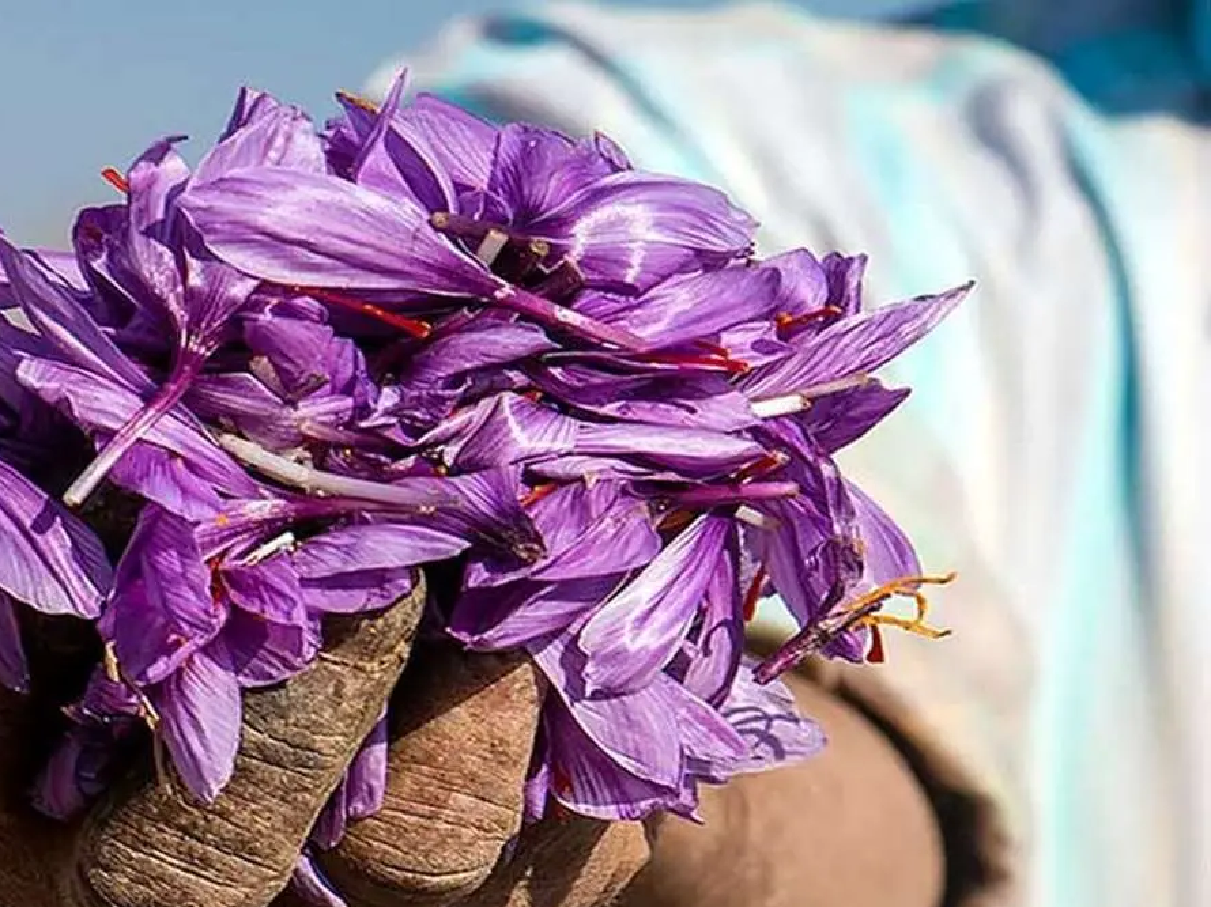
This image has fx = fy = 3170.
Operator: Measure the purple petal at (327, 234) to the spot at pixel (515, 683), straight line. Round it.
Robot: 6 centimeters
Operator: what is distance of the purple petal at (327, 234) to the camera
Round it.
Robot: 37 centimeters
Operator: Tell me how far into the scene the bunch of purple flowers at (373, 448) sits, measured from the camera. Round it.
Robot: 37 centimeters
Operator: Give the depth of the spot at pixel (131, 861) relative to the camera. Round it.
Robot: 38 centimeters
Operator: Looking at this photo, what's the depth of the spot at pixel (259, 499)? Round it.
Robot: 37 centimeters
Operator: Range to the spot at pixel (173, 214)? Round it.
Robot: 37 centimeters
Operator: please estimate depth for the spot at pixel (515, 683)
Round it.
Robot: 39 centimeters
